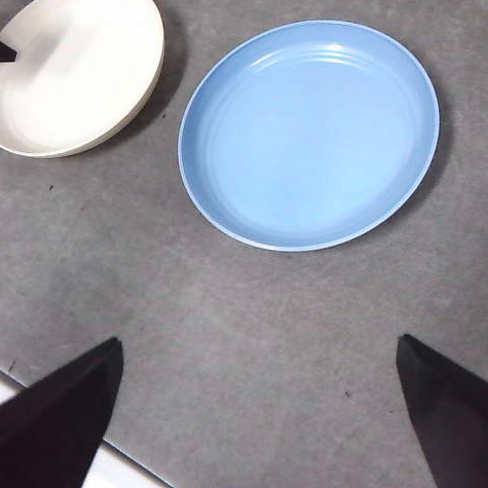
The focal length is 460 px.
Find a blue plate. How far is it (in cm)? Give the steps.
Location: (309, 130)
Edge pixels: (180, 135), (437, 135)
Size in pixels = 437 - 180 = 257 px
Actual size: about 19.7 cm
Distance = focal length * actual size / size in pixels = 460 * 19.7 / 257 = 35.3 cm
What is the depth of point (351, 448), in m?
0.298
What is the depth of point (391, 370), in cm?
30.8
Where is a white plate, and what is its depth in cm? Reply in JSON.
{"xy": [83, 72], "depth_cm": 45.2}
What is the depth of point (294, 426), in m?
0.310
